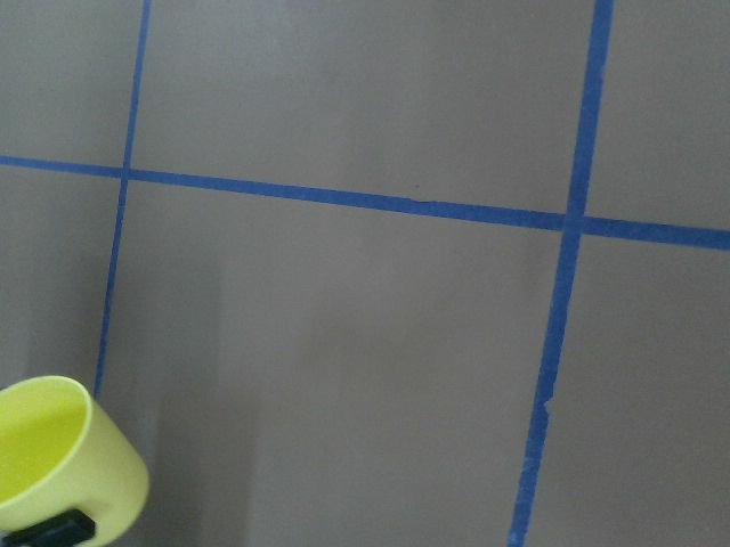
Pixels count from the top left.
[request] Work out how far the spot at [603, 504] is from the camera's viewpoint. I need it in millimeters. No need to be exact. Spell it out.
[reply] Two hundred eighty-one millimetres.
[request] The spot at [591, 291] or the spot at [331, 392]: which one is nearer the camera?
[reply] The spot at [591, 291].
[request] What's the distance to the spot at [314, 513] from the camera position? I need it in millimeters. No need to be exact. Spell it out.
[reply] Three hundred seventy-two millimetres.
